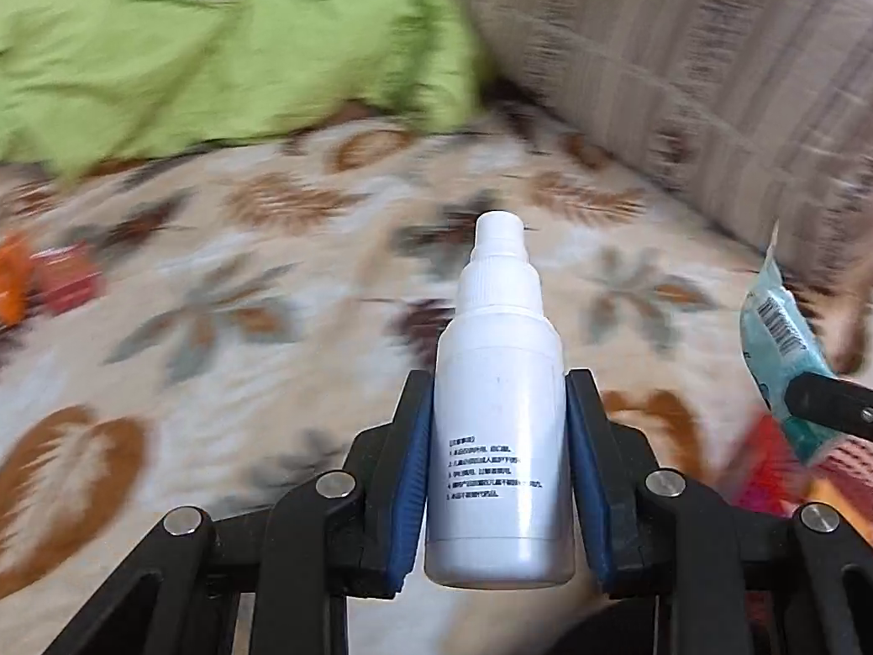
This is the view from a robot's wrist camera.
Not the length, the width: how wide is the white bottle? Answer in mm.
Answer:
29 mm
Which one is more distant from the lens: the bed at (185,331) or the white bottle?
Answer:
the bed
